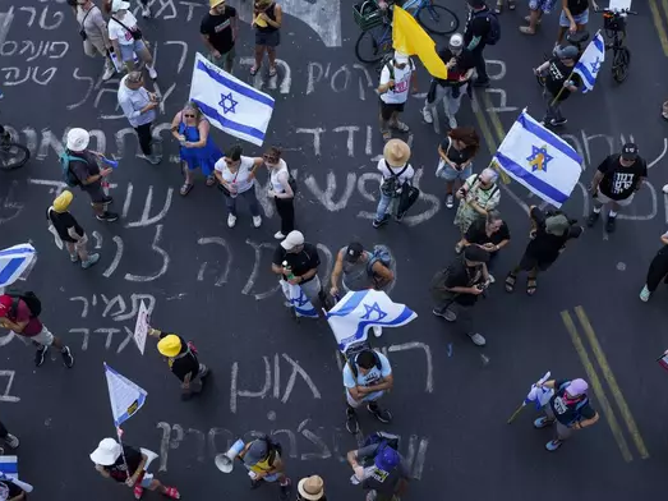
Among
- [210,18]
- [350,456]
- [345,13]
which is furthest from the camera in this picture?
[345,13]

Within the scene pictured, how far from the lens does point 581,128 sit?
12.4m

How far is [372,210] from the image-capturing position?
1165cm

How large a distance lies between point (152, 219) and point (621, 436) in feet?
25.3

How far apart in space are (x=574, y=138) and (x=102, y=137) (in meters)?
8.22

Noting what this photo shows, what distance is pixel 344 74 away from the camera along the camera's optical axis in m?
13.3

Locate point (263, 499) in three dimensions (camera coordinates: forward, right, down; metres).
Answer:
(9.06, -0.89, 3.15)

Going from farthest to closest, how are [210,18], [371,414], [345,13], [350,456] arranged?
1. [345,13]
2. [210,18]
3. [371,414]
4. [350,456]

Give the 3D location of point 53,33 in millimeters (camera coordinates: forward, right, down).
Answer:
(14054, -5501, -4239)

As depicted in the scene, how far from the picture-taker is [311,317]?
1050 cm

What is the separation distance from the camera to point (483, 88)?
13085mm

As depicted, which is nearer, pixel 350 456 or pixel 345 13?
pixel 350 456

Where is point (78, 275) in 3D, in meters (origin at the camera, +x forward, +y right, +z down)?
(11.05, -3.93, 0.38)

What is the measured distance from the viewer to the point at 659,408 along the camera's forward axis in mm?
9706

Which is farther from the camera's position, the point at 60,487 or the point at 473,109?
the point at 473,109

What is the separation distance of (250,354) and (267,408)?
858 millimetres

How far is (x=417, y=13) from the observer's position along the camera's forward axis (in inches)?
536

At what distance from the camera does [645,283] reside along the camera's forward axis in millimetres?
10734

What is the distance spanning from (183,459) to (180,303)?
2377mm

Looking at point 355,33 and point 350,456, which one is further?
point 355,33

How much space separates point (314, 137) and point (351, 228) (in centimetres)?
203

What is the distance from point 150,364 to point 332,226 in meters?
3.52

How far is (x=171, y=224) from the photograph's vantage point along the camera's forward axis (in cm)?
1154
